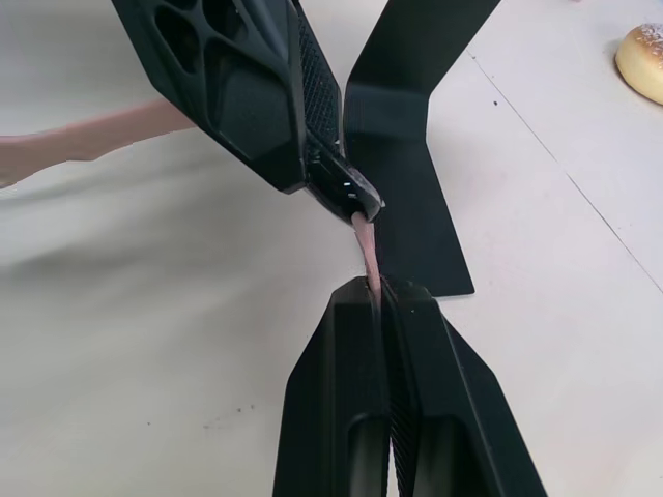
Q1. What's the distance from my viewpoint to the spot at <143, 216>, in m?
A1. About 0.155 m.

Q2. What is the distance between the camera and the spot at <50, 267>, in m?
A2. About 0.137 m.

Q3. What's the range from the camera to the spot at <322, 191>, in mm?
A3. About 73 mm.

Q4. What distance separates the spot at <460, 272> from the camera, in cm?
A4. About 19.6 cm.

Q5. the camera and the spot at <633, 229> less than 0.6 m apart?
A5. Yes.

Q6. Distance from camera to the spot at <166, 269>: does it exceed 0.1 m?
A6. Yes.

